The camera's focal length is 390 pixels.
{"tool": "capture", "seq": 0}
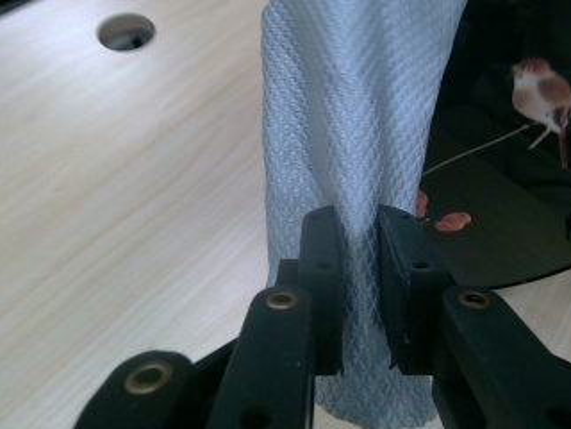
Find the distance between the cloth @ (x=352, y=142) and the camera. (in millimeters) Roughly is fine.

98

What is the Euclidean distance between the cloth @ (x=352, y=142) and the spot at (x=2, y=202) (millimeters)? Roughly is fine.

286

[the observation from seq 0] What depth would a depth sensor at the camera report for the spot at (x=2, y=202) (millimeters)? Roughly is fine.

288

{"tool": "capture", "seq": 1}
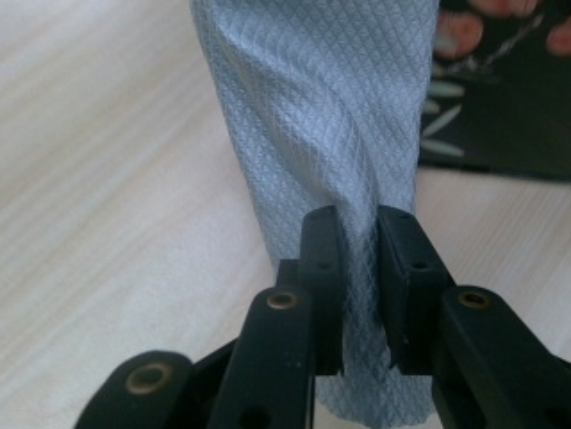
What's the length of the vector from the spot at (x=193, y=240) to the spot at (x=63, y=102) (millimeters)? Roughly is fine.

83

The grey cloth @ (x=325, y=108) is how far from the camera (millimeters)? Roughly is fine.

94

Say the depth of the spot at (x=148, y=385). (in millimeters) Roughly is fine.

58

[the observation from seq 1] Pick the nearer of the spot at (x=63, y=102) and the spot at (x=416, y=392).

spot at (x=416, y=392)

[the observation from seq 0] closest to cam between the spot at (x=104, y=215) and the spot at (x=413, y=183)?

spot at (x=413, y=183)

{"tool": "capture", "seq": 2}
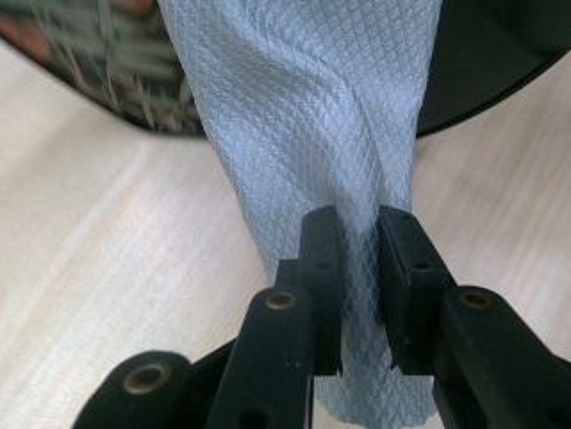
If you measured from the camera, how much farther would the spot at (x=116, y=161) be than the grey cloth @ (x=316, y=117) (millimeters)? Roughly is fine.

79

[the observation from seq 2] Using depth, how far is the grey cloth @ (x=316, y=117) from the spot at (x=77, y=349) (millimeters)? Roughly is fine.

131

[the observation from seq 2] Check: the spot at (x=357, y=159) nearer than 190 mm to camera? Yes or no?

Yes

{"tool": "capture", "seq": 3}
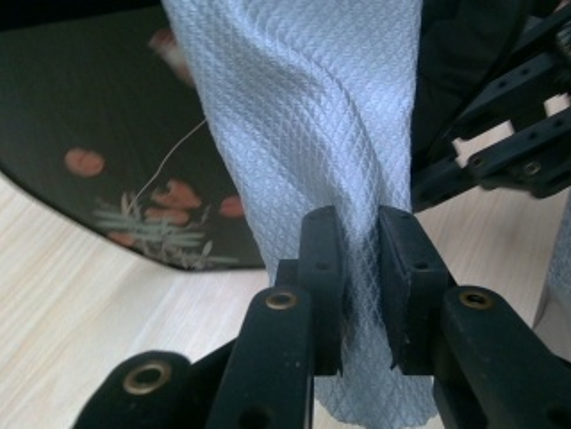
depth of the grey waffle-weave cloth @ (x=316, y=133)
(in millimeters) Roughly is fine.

91

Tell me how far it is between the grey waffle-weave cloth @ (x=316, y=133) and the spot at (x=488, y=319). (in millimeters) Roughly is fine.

54

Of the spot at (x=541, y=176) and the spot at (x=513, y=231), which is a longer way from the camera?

spot at (x=513, y=231)

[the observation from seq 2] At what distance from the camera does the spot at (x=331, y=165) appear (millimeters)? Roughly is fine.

90

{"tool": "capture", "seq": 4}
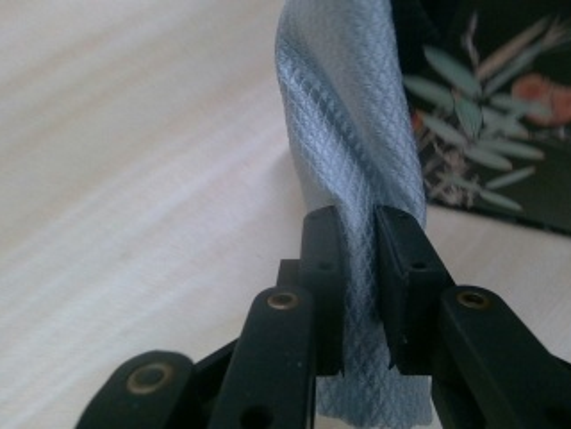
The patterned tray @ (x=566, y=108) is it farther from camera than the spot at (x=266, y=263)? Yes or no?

No

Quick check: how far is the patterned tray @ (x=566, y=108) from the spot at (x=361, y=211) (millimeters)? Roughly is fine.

64

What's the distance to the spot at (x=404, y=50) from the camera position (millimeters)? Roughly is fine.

88

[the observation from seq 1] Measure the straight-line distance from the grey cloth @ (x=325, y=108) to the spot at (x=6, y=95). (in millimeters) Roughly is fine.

153

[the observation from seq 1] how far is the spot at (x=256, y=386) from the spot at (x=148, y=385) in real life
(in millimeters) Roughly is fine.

17

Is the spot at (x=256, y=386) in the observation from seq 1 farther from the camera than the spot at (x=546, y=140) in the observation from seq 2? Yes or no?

No

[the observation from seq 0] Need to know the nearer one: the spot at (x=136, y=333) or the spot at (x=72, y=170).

spot at (x=136, y=333)

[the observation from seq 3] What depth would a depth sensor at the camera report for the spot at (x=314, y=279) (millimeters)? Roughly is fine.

71

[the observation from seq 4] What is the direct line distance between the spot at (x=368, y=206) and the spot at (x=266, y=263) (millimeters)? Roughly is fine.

69

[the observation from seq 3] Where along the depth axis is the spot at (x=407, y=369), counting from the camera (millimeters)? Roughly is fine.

75

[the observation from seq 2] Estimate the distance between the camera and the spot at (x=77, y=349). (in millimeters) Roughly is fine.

154

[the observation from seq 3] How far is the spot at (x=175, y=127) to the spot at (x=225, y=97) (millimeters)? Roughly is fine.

57

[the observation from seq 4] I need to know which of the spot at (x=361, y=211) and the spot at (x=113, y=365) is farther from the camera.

spot at (x=113, y=365)

